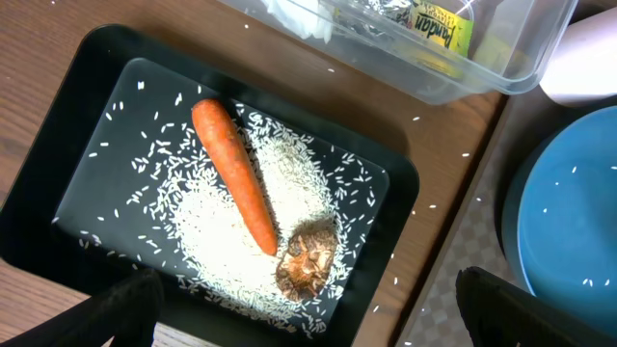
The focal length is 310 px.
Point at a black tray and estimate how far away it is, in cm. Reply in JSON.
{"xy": [71, 177], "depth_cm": 25.5}
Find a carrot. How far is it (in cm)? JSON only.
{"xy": [213, 123], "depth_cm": 23.9}
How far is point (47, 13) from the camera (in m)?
0.26
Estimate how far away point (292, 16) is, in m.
0.24
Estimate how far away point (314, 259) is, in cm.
25.4
